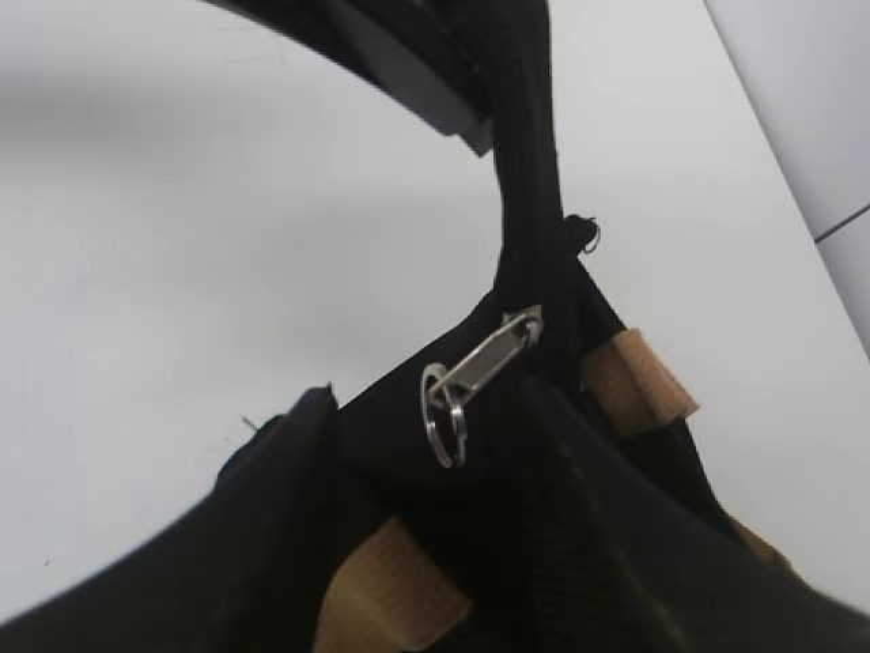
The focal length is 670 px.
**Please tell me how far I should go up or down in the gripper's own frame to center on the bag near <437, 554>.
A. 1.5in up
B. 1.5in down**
B

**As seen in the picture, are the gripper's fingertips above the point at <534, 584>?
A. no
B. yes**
B

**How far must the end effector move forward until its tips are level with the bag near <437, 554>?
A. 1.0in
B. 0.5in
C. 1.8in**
B

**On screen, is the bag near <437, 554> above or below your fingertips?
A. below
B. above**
A

